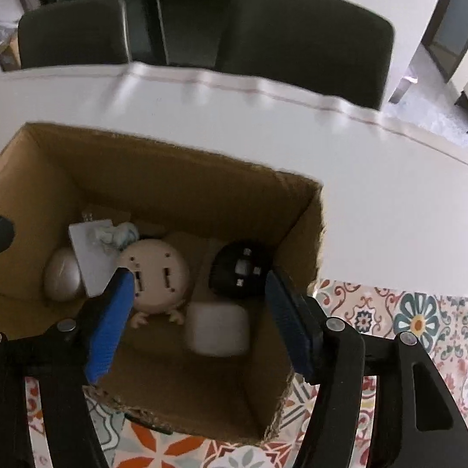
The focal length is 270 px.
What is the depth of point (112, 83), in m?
0.422
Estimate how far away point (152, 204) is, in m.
0.250
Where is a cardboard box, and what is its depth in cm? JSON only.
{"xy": [55, 174], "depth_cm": 24.3}
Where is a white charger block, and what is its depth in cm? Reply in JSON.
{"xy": [216, 328], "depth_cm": 20.5}
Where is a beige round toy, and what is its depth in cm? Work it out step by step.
Pixel: (158, 268)
Endpoints: (150, 238), (156, 313)
Size in pixels = √((156 - 150)² + (313 - 238)²) = 75 px
Real size ≈ 7.2 cm
Distance from the camera = focal length · real size / size in pixels = 270 · 7.2 / 75 = 25.9 cm
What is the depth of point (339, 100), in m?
0.374
